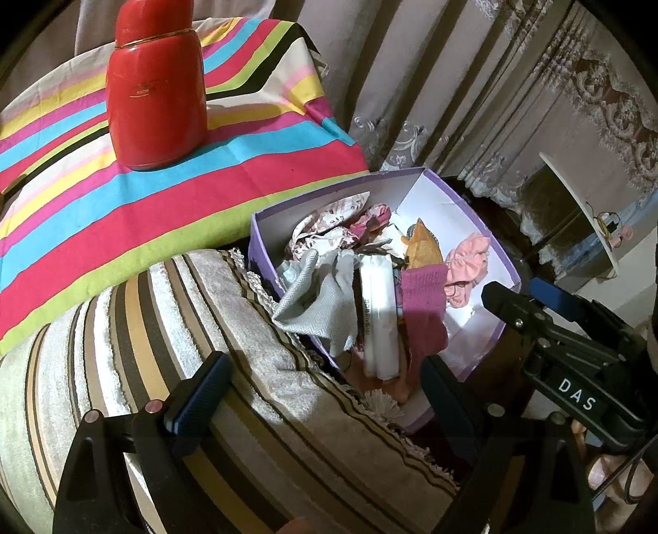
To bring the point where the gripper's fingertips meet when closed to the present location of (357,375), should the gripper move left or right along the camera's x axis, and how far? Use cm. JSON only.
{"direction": "right", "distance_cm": 3.5}

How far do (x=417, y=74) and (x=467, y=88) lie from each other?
268mm

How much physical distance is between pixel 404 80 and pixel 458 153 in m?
0.784

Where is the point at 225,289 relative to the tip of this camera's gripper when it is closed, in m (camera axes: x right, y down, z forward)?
(-0.066, -0.029, 0.030)

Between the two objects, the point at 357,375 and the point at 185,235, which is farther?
the point at 357,375

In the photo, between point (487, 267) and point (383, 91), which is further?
point (383, 91)

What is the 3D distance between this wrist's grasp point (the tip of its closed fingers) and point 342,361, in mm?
121

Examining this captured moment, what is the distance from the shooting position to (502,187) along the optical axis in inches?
51.83

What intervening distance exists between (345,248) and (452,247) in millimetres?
224

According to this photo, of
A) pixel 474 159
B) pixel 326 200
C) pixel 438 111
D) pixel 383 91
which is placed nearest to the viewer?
pixel 326 200

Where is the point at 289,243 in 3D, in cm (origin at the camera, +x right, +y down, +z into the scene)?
(-4.0, -4.4, 28.9)

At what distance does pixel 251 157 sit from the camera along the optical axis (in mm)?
277

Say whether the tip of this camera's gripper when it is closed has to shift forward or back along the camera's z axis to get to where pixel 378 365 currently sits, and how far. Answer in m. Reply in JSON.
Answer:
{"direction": "forward", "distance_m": 0.110}

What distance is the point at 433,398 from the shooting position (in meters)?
0.084

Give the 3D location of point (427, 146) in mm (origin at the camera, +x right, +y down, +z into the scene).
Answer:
(500, -655, 1035)

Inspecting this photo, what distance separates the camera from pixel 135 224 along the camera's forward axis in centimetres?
20.0

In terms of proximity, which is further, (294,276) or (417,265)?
(417,265)

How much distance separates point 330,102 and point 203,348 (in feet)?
2.643

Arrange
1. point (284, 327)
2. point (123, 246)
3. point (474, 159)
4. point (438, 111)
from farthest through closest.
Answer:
1. point (474, 159)
2. point (438, 111)
3. point (123, 246)
4. point (284, 327)

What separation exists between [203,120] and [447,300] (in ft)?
1.439

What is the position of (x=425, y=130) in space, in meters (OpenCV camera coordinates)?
(0.418, -0.626, 0.856)

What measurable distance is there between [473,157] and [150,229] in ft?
5.679

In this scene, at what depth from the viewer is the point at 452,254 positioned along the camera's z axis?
0.349 m

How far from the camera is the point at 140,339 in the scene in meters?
0.116

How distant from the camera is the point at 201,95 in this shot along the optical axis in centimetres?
21.5

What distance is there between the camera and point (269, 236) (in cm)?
25.8

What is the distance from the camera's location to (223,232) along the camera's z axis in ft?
0.740
